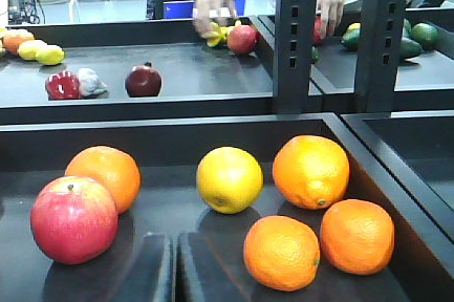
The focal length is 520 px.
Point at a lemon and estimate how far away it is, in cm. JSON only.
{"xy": [230, 178], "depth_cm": 62.7}
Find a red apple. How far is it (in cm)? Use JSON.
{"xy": [241, 40], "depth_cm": 134.5}
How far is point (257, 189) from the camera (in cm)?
64.6
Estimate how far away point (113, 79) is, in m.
1.240
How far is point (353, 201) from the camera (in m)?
0.544
